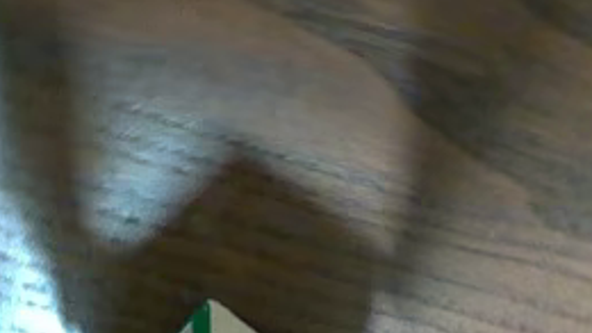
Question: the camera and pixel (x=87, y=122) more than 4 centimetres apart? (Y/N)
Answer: Y

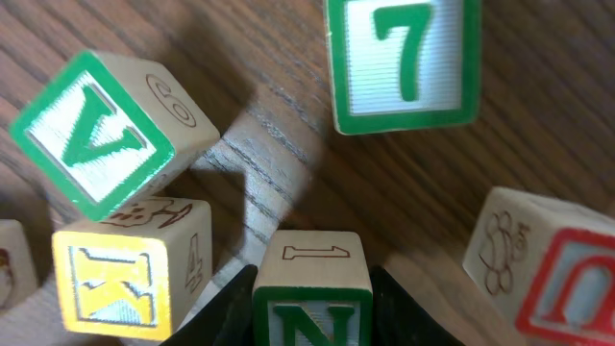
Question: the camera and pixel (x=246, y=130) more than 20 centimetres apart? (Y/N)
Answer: N

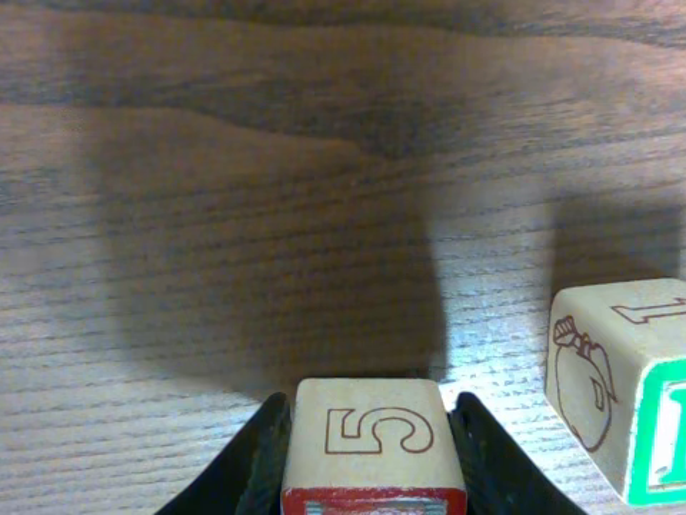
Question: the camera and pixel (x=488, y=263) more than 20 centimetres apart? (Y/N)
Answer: N

